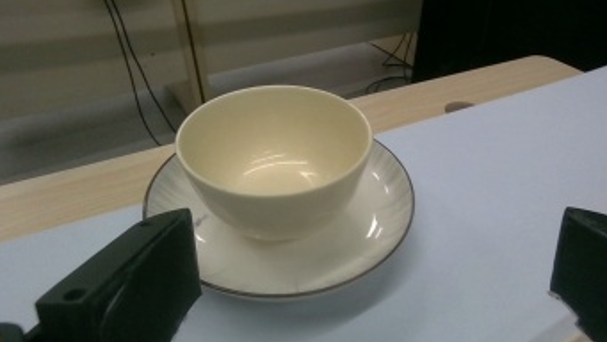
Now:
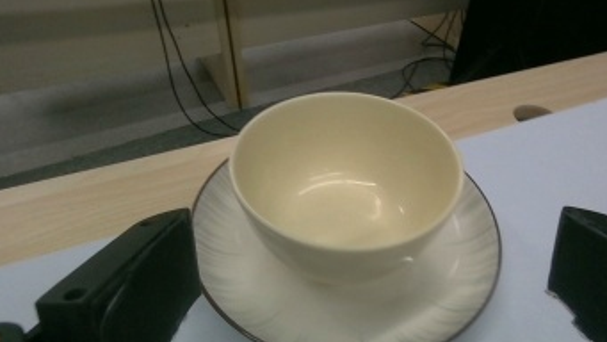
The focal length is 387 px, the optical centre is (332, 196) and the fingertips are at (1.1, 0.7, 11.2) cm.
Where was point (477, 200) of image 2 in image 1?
[398, 171]
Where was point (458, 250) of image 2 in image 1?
[383, 212]
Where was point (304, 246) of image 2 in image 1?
[239, 197]
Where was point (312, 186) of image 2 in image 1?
[255, 167]
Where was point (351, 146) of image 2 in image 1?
[285, 129]
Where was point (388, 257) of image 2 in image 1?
[314, 205]
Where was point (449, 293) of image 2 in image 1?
[373, 246]
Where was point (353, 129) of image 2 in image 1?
[285, 113]
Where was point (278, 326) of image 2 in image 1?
[227, 277]
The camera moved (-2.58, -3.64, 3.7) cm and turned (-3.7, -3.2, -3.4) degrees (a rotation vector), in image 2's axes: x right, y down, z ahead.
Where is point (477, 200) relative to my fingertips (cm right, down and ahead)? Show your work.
Match in image 1: (398, 171)
Lens distortion: small
With the camera's turn undone = (398, 171) rotated by (3.7, 3.2, 3.4) degrees = (423, 150)
Disparity in x = 423 - 477 = -54 px
Pixels from centre = 423 - 332 = 91 px
Depth = (focal length * move right - pixels from centre * move ahead) / disparity = (387 * (-2.58) - 91 * 3.7) / (-54) = (-998.46 - 336.7) / (-54) = -1335.16 / (-54) = 24.7 cm
Right of the camera = (x - centre x) * depth / focal length = (477 - 332) * 24.7 / 387 = 9.3 cm
Down from the camera = (y - centre y) * depth / focal length = (200 - 196) * 24.7 / 387 = 0.3 cm
From the fingertips = (right, down, depth) - fingertips = (9.3, 0.3, 24.7) - (1.1, 0.7, 11.2) = (8.2, -0.4, 13.5) cm
Between the fingers? no
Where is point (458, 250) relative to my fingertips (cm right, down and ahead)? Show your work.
Match in image 1: (383, 212)
Lens distortion: small
With the camera's turn undone = (383, 212) rotated by (3.7, 3.2, 3.4) degrees = (405, 191)
Disparity in y = 191 - 250 = -59 px
Pixels from centre = 191 - 196 = -5 px
Depth = (focal length * move down - pixels from centre * move ahead) / disparity = (387 * (-3.64) - (-5) * 3.7) / (-59) = (-1408.68 - (-18.5)) / (-59) = -1390.18 / (-59) = 23.6 cm
Right of the camera = (x - centre x) * depth / focal length = (458 - 332) * 23.6 / 387 = 7.7 cm
Down from the camera = (y - centre y) * depth / focal length = (250 - 196) * 23.6 / 387 = 3.3 cm
From the fingertips = (right, down, depth) - fingertips = (7.7, 3.3, 23.6) - (1.1, 0.7, 11.2) = (6.6, 2.6, 12.4) cm
Between the fingers? no
